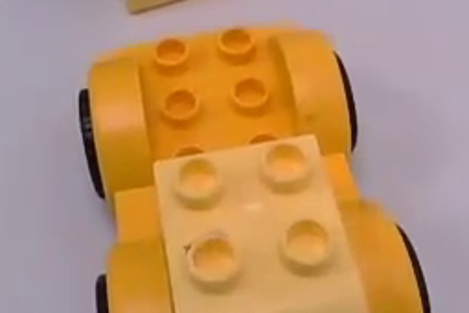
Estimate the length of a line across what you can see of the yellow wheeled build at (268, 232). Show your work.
Physical span ≈ 5.2 cm
Edge pixels: (109, 262), (380, 211)
Apparent span = √((380 - 109)² + (262 - 211)²) = 276 px
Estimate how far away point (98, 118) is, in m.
0.157
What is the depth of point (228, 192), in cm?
13.1
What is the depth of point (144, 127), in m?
0.155
